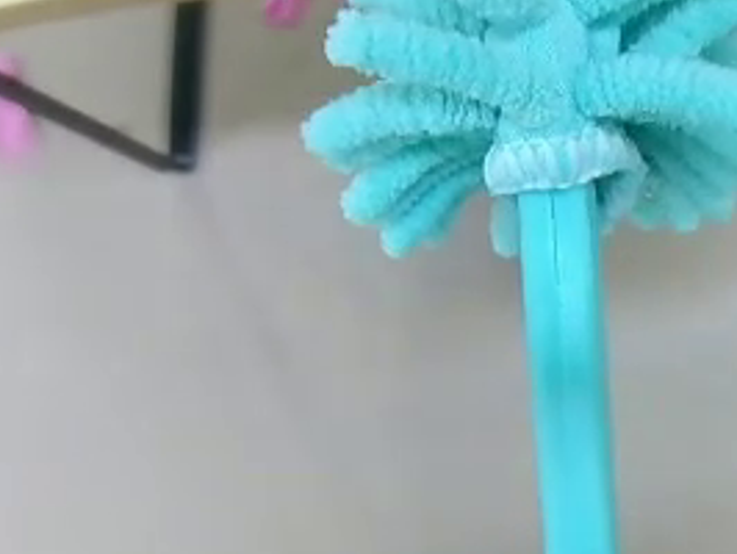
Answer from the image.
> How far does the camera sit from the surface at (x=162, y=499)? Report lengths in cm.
approx. 36.4 cm
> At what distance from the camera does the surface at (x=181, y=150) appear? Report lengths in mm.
approx. 379 mm
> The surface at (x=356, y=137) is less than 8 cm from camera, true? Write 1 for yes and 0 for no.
0
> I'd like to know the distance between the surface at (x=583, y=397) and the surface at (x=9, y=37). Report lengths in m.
approx. 0.360 m
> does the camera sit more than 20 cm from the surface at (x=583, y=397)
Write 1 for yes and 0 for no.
0
